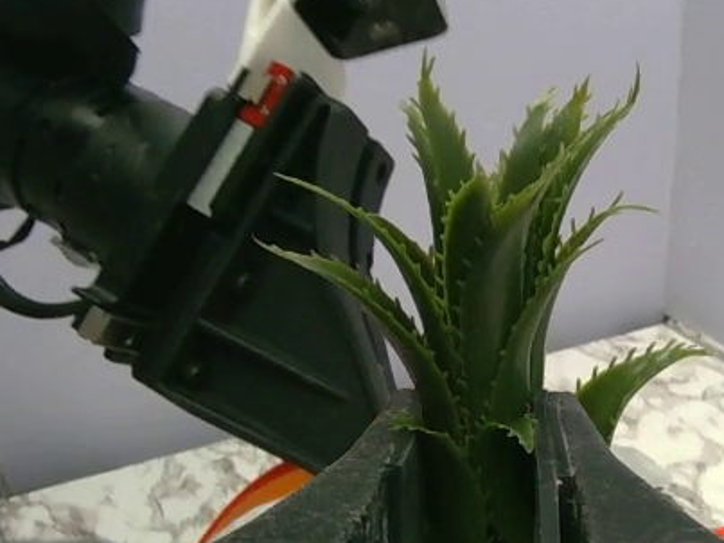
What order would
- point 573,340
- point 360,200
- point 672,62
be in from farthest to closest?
point 573,340
point 672,62
point 360,200

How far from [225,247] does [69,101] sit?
0.076m

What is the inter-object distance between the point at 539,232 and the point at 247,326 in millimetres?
131

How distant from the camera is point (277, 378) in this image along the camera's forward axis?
23.7cm

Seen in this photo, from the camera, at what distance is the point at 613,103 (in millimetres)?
832

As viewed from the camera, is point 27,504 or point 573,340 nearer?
point 27,504

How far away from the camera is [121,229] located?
0.821ft

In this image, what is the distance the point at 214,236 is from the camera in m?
0.236

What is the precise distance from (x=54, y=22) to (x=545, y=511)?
0.225 metres

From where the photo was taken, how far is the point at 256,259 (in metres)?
0.241

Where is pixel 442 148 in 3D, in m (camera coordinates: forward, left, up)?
(0.136, -0.014, 0.021)

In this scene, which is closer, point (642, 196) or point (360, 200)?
point (360, 200)

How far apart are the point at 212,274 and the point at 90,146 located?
6.0 cm

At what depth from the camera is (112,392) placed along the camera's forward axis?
759mm

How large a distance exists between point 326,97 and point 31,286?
0.538 m

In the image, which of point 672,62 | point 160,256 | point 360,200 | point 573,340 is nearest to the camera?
point 160,256

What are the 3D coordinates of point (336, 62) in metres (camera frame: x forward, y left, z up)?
(0.267, 0.007, 0.069)

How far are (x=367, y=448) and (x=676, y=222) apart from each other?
877 millimetres

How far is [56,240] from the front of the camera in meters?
0.281

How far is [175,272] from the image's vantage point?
0.792ft

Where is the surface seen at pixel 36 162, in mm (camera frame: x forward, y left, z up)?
(267, 98, 33)

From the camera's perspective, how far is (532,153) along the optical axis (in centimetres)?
12.7

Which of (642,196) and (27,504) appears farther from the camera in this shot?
(642,196)
